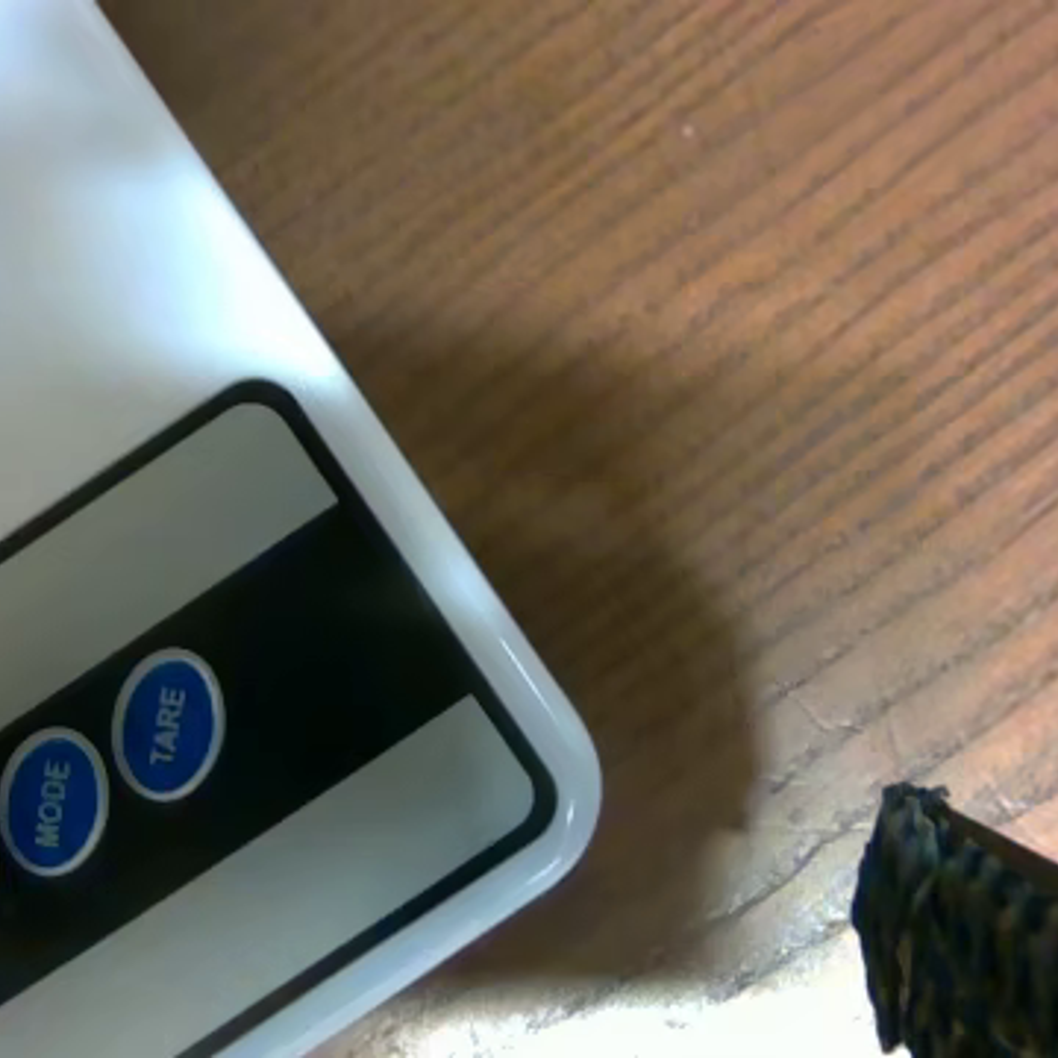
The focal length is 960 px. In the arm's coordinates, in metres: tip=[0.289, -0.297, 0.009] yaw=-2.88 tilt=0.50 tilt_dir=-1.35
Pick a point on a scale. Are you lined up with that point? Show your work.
Scale: at (63, 598)
Going straight down, the gripper lands at: (396, 858)
Gap right in the picture ~ -0.033 m
Gap up in the picture ~ 0.027 m
Picture right, in the arm's axes = (cos(yaw), sin(yaw)) = (cos(-2.88), sin(-2.88)) = (-0.966, -0.259)
Picture up, in the arm's axes = (-sin(yaw), cos(yaw)) = (0.259, -0.966)
Move = gap right * picture right + gap up * picture up = -0.033 * (-0.966, -0.259) + 0.027 * (0.259, -0.966) = (0.039, -0.018) m
Target = tip + move = (0.289, -0.297) + (0.039, -0.018) = (0.328, -0.315) m
Distance to move = sqrt(0.039**2 + (-0.018)**2) = 0.043 m
Lined up (within 0.02 m)? 0.043 >= 0.02, so no
